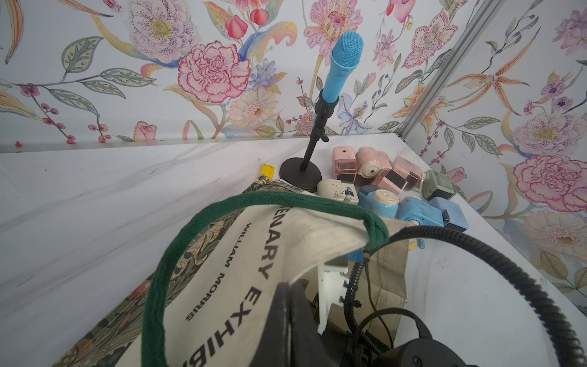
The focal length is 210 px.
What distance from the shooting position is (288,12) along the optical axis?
43.6 centimetres

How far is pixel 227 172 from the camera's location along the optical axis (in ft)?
1.573

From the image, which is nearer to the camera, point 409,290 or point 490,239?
point 409,290

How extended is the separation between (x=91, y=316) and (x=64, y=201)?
0.202 m

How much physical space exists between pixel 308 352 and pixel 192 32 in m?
0.501

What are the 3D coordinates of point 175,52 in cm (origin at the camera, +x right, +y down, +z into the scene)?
(-23.1, -23.6, 40.9)

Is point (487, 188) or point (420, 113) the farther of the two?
point (420, 113)

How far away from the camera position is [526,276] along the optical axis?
10.5 cm

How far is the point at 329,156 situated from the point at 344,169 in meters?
0.126

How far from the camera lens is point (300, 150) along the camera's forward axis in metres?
0.607

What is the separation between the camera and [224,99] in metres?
0.509

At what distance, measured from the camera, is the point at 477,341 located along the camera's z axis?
36.6cm

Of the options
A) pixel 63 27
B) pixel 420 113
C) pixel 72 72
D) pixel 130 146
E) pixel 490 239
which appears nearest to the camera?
pixel 63 27

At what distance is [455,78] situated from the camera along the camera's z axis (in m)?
0.699

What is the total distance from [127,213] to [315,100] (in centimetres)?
51.8

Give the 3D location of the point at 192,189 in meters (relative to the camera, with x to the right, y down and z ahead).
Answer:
(-0.205, 0.020, 0.428)

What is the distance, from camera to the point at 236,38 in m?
0.432

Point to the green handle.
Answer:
(254, 198)
